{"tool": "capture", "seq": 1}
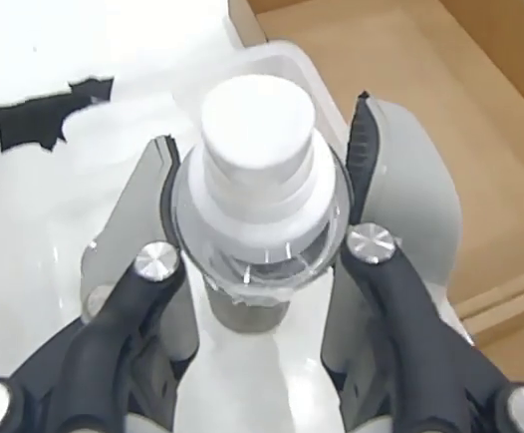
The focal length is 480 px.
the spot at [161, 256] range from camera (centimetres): 9.2
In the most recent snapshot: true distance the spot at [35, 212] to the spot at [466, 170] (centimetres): 30.6
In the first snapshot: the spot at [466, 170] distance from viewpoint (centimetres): 34.5
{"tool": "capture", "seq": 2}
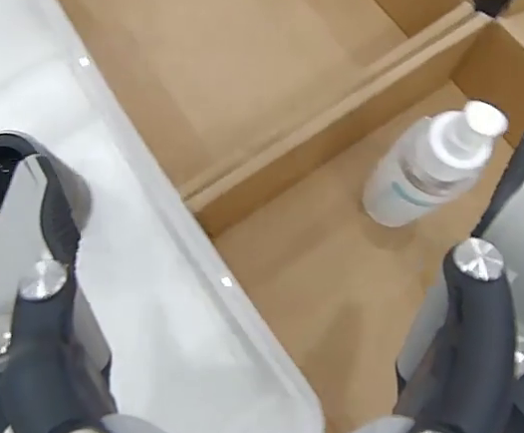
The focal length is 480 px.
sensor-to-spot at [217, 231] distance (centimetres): 29.7
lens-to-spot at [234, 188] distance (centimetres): 25.0
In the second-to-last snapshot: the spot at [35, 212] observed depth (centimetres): 32.7
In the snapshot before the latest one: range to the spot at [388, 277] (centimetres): 8.6
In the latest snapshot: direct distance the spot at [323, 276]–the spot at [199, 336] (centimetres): 8.1
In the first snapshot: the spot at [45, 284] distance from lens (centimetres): 30.9
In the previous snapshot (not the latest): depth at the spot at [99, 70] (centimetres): 39.5
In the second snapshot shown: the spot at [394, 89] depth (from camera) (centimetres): 26.6
